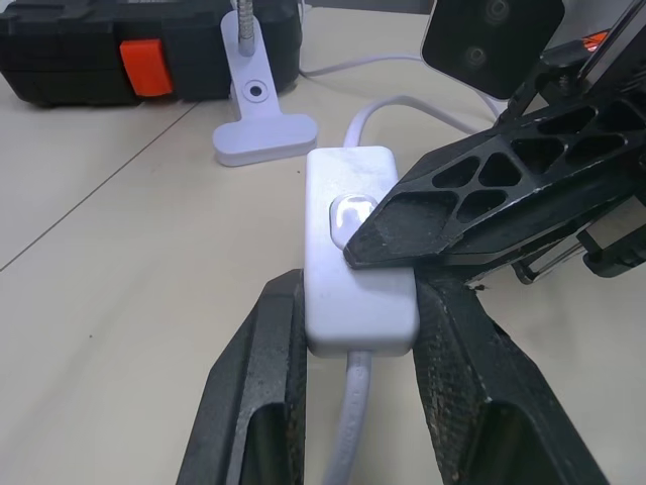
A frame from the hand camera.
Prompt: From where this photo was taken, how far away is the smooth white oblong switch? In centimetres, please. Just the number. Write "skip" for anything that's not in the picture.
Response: 8.0

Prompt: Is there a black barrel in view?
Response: Nope

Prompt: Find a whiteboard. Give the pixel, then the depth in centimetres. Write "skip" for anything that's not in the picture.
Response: skip

